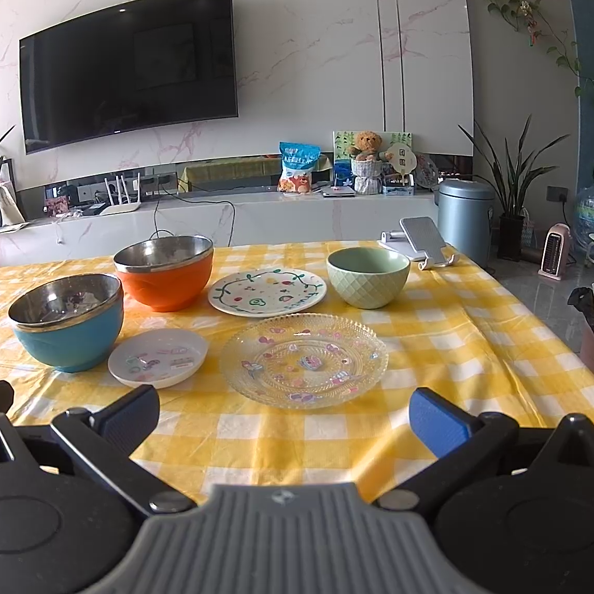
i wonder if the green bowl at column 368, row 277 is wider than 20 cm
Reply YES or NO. NO
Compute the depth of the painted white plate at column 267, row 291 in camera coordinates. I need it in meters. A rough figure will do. 0.49 m
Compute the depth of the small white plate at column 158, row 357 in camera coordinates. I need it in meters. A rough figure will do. 0.36 m
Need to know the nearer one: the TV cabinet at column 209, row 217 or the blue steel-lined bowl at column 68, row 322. the blue steel-lined bowl
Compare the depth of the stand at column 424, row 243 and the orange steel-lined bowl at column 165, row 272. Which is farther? the stand
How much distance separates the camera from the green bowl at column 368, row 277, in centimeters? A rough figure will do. 40 cm
